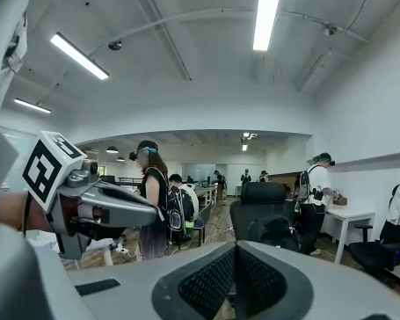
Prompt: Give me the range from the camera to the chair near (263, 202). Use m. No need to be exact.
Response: 0.9 meters.

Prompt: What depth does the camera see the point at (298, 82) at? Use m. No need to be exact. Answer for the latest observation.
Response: 2.2 meters.

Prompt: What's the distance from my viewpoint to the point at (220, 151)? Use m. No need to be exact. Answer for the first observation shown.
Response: 5.3 meters.

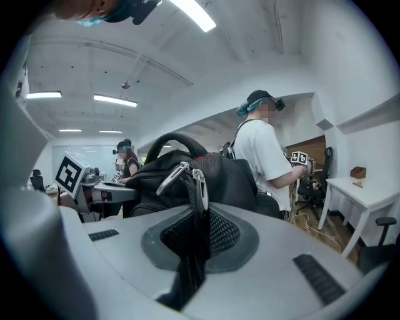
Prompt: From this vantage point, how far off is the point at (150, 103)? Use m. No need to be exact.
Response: 3.4 meters.

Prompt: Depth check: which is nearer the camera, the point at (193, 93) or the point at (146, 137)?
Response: The point at (193, 93).

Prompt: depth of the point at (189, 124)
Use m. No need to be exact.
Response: 2.6 meters.

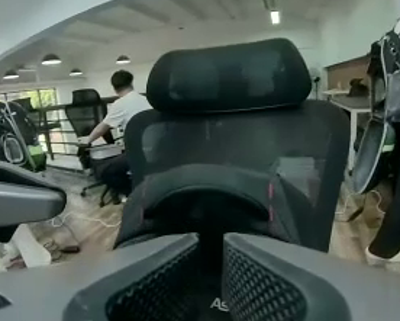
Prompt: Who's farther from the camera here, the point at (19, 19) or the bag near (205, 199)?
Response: The point at (19, 19).

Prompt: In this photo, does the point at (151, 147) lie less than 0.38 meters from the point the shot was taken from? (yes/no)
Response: No.

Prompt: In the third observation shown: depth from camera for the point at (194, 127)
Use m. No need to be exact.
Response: 0.5 meters.

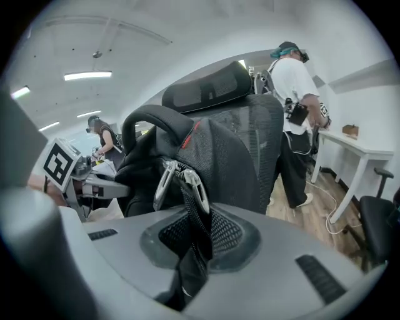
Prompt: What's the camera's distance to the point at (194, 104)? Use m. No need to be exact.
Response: 0.3 meters.

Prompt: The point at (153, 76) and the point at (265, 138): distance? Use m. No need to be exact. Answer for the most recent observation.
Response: 3.5 meters.

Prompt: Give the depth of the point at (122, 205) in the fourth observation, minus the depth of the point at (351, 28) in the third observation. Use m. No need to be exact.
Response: -2.7 meters.

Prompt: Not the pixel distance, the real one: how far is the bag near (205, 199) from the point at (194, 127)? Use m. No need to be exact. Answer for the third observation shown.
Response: 0.3 meters.

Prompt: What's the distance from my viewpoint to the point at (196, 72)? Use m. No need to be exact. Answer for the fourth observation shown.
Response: 1.7 meters.

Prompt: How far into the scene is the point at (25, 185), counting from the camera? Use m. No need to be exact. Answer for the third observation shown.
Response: 0.2 meters.

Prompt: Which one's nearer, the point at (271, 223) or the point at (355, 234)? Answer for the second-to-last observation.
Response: The point at (271, 223).

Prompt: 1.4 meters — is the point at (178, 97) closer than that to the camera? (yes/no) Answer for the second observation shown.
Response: No.

